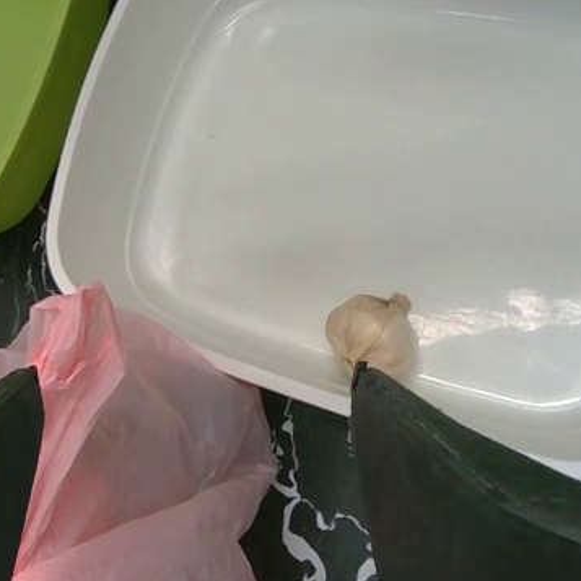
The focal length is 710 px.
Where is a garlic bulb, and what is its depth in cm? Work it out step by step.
Position in the image: (371, 337)
Edges: (328, 337), (414, 333)
Apparent span = sqrt((414 - 328)**2 + (337 - 333)**2) = 86 px
Actual span ~ 4.6 cm
Distance = focal length * actual span / apparent span = 710 * 4.6 / 86 = 38.0 cm
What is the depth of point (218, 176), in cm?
47.5
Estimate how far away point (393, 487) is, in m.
0.116
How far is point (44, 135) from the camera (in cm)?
48.2
